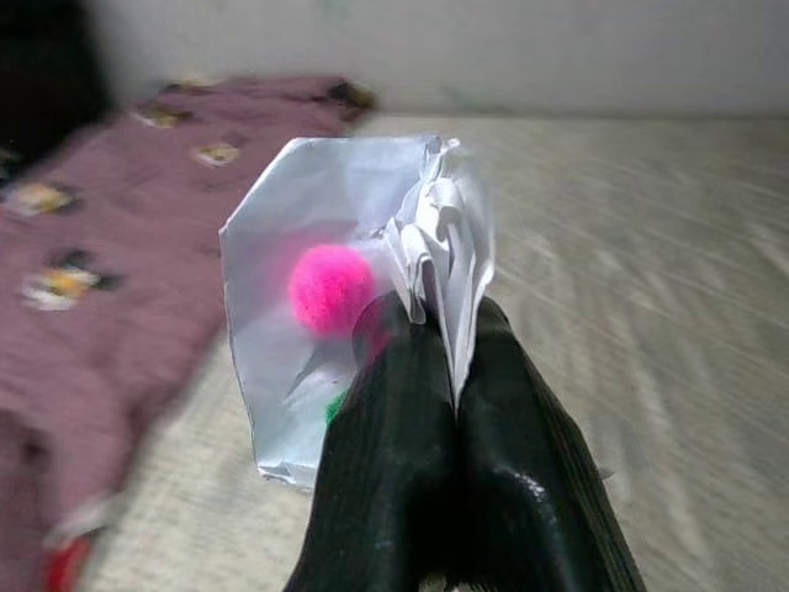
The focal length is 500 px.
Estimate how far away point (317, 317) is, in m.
0.110
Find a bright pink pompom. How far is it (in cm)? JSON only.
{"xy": [331, 287], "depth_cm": 10.8}
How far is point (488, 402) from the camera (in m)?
0.063
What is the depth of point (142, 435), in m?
0.517
